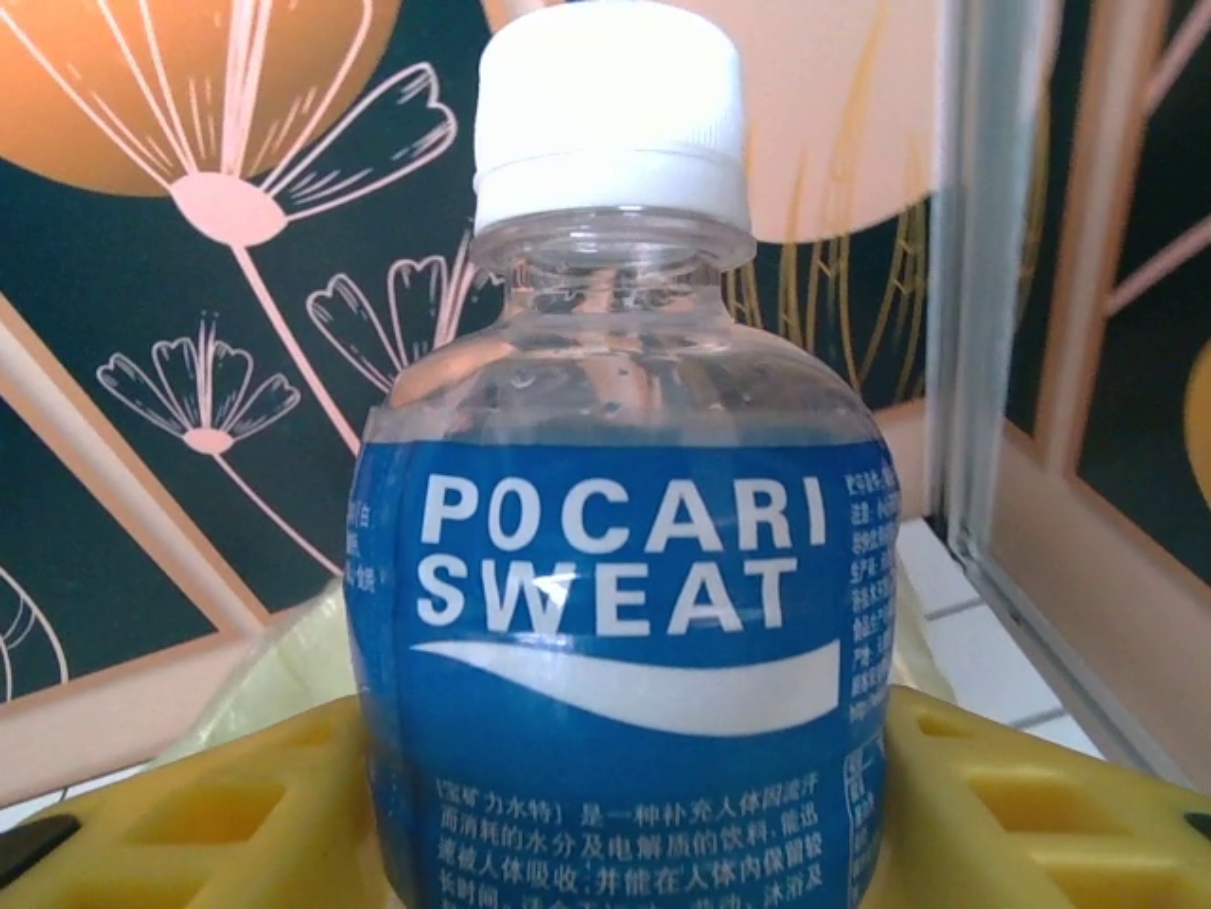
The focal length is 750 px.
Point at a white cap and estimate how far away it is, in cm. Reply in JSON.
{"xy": [610, 118], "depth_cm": 8.0}
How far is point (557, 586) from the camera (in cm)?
6.2
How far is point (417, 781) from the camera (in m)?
0.068
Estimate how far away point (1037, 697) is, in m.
0.516
